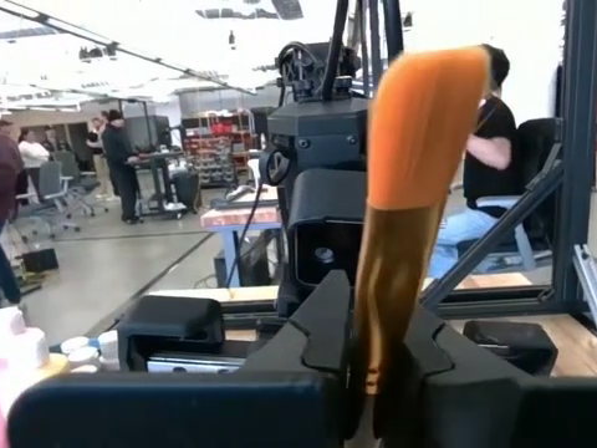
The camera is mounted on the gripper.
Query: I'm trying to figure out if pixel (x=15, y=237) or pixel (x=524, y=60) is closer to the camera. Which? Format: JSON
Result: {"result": "pixel (x=524, y=60)"}
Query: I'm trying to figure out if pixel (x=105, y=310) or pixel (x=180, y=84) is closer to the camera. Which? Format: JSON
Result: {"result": "pixel (x=105, y=310)"}
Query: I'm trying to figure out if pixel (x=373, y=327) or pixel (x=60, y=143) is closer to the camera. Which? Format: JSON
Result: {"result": "pixel (x=373, y=327)"}
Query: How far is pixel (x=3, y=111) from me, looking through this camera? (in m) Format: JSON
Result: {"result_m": 4.55}
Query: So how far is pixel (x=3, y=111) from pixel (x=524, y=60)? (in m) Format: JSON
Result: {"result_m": 5.42}
